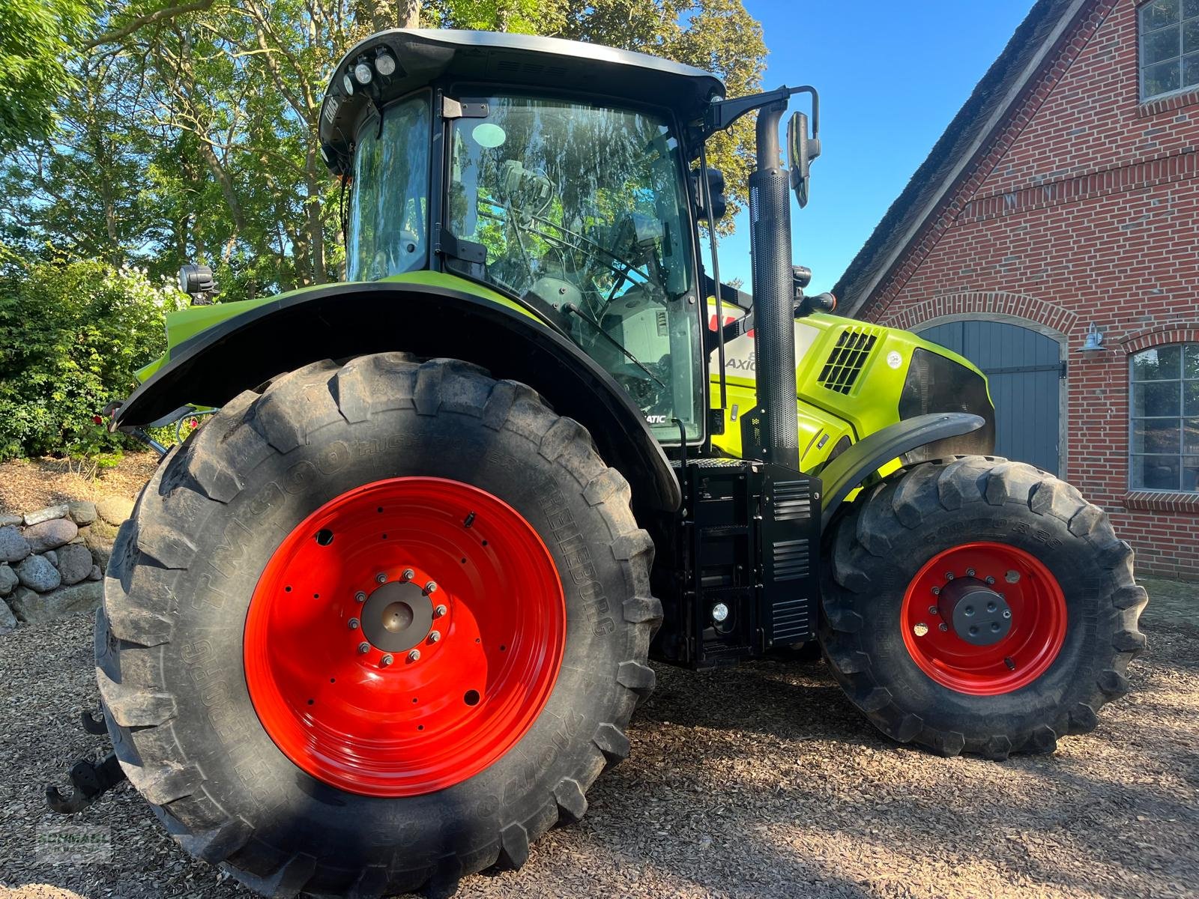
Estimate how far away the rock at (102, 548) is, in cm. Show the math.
Edges: (100, 522), (100, 569)
True size ≈ 37.3 cm
Apparent size = 569 - 522 = 47 px
Focal length ≈ 780 px
Distance = focal length * true size / apparent size = 780 * 37.3 / 47 = 619.0 cm
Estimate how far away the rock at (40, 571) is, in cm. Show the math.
Edges: (16, 573), (59, 573)
True size ≈ 32.0 cm
Apparent size = 59 - 16 = 43 px
Distance = focal length * true size / apparent size = 780 * 32.0 / 43 = 580.5 cm
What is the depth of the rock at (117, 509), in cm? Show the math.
Edges: (95, 507), (133, 507)
True size ≈ 30.8 cm
Apparent size = 133 - 95 = 38 px
Distance = focal length * true size / apparent size = 780 * 30.8 / 38 = 632.2 cm
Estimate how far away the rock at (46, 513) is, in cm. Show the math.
Edges: (23, 520), (68, 508)
True size ≈ 35.8 cm
Apparent size = sqrt((68 - 23)^2 + (520 - 508)^2) = 47 px
Distance = focal length * true size / apparent size = 780 * 35.8 / 47 = 594.1 cm
